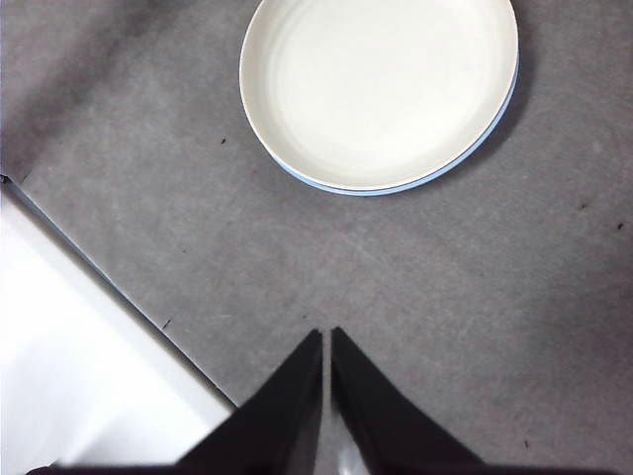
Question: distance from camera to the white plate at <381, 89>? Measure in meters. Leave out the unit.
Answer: 0.348

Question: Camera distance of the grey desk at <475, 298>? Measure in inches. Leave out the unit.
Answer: 11.7

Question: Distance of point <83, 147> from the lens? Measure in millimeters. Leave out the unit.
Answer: 426

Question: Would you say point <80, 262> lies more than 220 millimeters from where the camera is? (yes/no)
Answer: yes

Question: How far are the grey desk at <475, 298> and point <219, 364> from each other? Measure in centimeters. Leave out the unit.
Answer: 19.2

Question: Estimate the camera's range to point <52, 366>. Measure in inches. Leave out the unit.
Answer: 14.8

